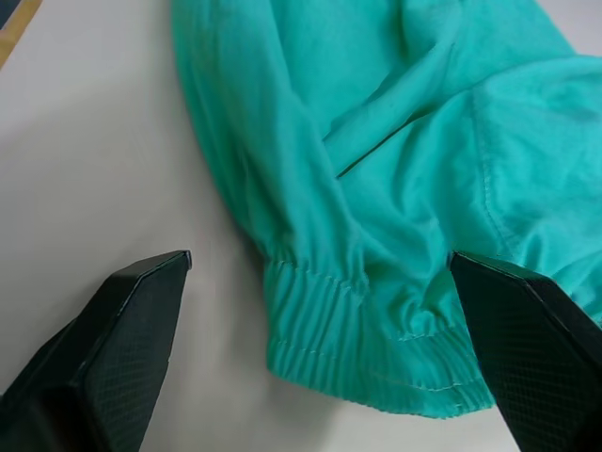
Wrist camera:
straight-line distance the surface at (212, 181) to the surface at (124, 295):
6 cm
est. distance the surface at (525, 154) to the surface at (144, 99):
16 cm
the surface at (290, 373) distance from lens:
10 cm
